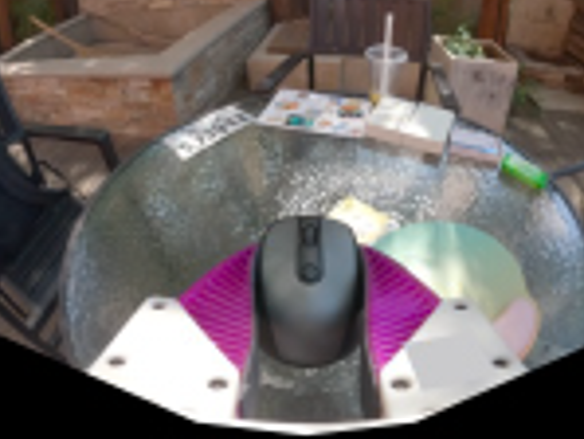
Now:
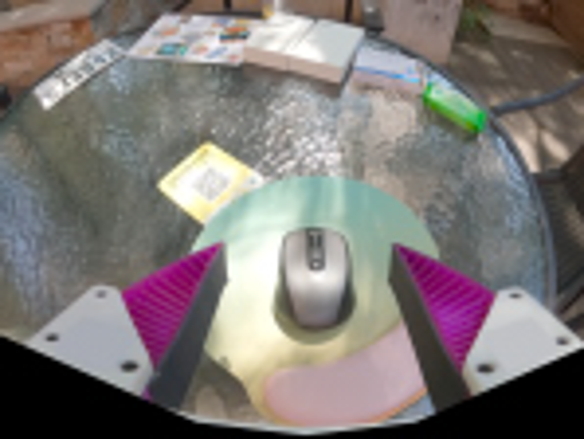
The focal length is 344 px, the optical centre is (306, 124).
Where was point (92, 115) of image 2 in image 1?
[231, 169]
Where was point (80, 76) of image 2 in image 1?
[214, 135]
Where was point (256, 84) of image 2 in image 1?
[377, 154]
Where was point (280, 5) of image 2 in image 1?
[386, 90]
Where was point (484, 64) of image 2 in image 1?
[534, 138]
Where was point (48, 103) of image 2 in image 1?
[185, 155]
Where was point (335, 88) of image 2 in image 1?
[437, 158]
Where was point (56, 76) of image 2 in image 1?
[188, 131]
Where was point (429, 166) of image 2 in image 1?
[510, 214]
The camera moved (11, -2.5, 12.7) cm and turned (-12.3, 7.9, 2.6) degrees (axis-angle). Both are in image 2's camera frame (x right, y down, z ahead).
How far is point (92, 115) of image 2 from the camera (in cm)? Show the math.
In image 1: (231, 169)
Lens distortion: too large to triangulate
Depth by eye ≈ 41.0 cm
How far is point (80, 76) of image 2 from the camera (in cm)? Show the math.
In image 1: (214, 135)
Lens distortion: too large to triangulate
Depth by eye ≈ 47.4 cm
